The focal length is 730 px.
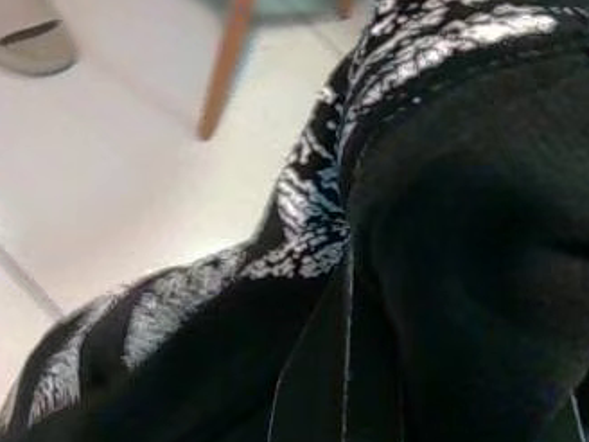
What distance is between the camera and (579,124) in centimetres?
6.0

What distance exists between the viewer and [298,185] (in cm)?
11.9

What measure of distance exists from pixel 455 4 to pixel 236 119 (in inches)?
36.44

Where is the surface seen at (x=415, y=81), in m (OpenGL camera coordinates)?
(0.012, 0.013, -0.070)

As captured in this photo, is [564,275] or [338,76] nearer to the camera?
[564,275]

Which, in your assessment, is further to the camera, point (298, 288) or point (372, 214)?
point (298, 288)

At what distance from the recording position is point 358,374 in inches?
2.83

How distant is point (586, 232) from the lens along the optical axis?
0.194 ft

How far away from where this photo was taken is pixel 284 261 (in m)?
0.120

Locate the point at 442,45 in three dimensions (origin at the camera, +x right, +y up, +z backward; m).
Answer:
(0.015, 0.017, -0.071)

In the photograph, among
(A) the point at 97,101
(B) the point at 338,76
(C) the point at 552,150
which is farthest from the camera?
(A) the point at 97,101

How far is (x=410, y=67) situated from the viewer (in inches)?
2.82

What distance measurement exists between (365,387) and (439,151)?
24 mm

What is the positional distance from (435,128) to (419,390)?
0.024m

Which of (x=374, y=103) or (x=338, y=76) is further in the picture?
(x=338, y=76)

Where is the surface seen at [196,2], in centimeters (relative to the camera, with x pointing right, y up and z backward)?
(-13.7, 30.8, -103.4)

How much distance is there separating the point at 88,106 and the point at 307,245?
0.866m

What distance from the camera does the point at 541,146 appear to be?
6.0cm

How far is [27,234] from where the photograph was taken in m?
0.856

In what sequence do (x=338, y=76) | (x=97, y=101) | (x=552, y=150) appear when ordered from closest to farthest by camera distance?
(x=552, y=150), (x=338, y=76), (x=97, y=101)

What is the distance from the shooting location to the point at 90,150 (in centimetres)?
91.5
